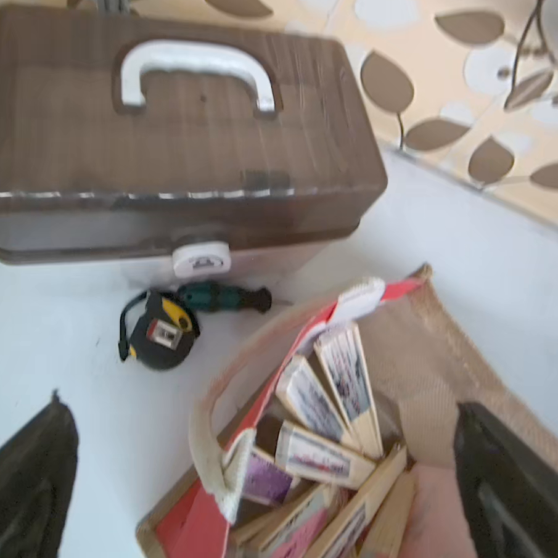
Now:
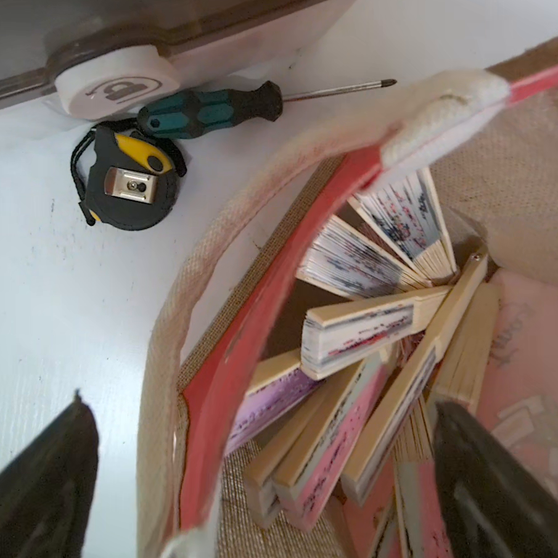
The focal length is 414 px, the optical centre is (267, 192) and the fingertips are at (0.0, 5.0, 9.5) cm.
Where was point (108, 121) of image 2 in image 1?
[159, 289]
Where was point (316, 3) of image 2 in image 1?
[299, 245]
